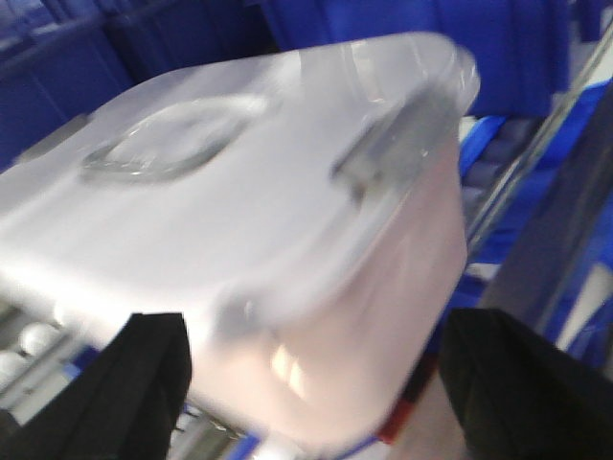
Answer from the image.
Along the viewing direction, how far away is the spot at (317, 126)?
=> 25.5 cm.
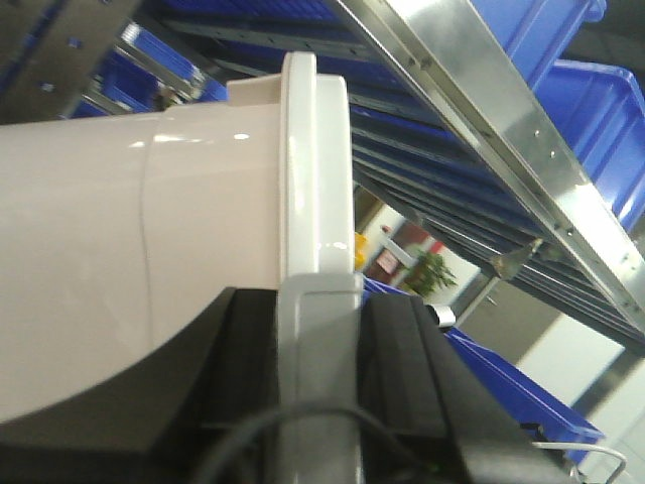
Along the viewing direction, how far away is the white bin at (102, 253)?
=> 13.5 cm.
